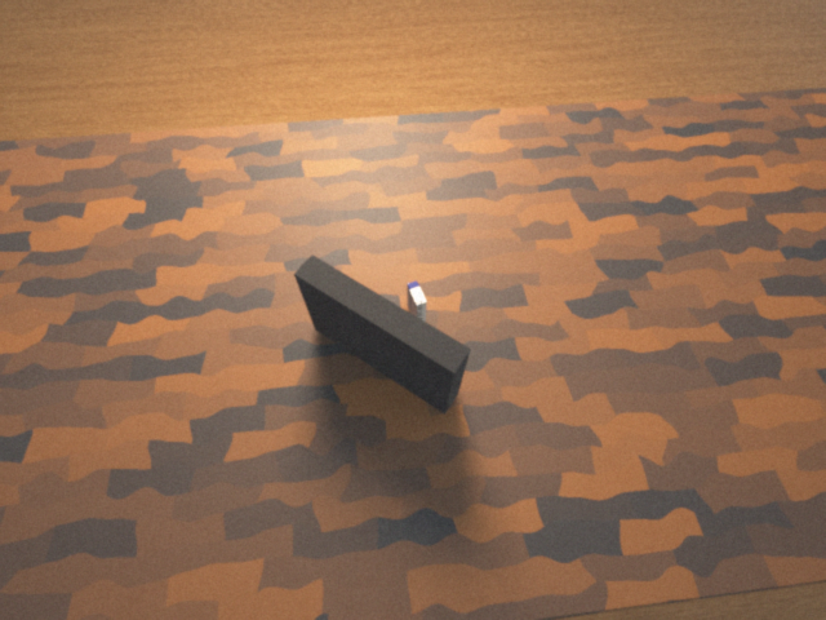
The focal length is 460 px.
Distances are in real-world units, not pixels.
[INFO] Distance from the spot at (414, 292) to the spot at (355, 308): 11.5 cm
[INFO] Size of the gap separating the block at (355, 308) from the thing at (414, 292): 4.7 cm
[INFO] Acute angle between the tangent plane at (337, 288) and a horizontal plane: 0°
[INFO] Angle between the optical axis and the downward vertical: 30°
